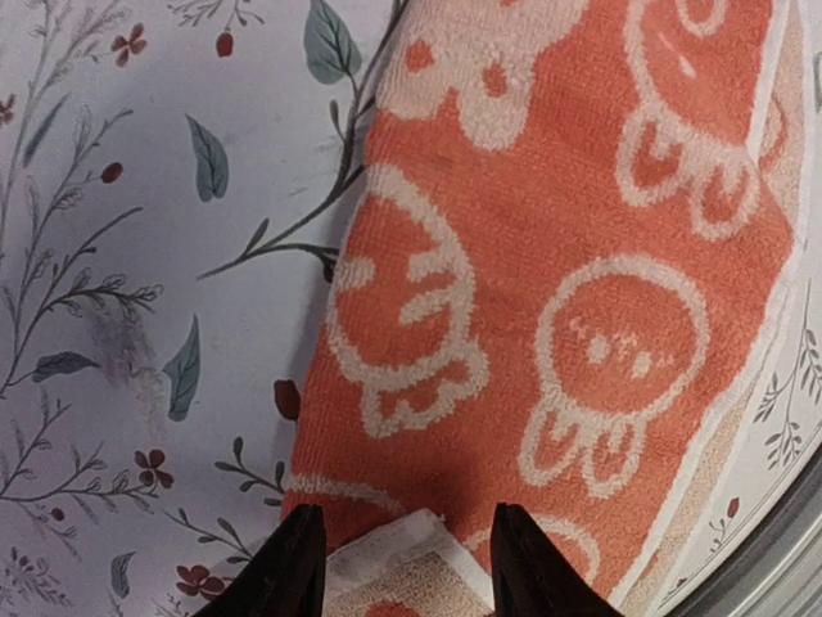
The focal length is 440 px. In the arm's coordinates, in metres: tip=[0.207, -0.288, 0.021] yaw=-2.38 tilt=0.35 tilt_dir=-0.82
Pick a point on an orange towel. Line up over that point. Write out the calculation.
Orange towel: at (567, 266)
Going straight down, the gripper lands at: (408, 500)
Offset right in the picture ≈ 0.037 m
Offset up in the picture ≈ 0.060 m
Picture right, in the arm's axes = (cos(yaw), sin(yaw)) = (cos(-2.38), sin(-2.38)) = (-0.724, -0.690)
Picture up, in the arm's axes = (-sin(yaw), cos(yaw)) = (0.690, -0.724)
Move = offset right × picture right + offset up × picture up = 0.037 × (-0.724, -0.690) + 0.060 × (0.690, -0.724) = (0.015, -0.069) m
Target = tip + move = (0.207, -0.288) + (0.015, -0.069) = (0.222, -0.357) m
Length of the move = √(0.015² + (-0.069)²) = 0.071 m
Lined up before moving (within 0.02 m)? 0.071 ≥ 0.02, so no
